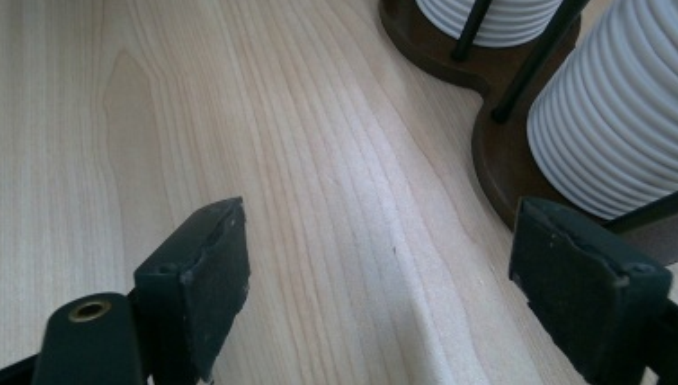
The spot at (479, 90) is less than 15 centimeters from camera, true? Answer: No
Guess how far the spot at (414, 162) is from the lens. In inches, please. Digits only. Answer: 7.1
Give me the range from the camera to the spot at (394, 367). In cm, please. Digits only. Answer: 14.3
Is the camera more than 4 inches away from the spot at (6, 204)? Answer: Yes
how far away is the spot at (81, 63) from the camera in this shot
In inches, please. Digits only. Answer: 7.8
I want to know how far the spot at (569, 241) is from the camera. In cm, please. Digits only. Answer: 7.6
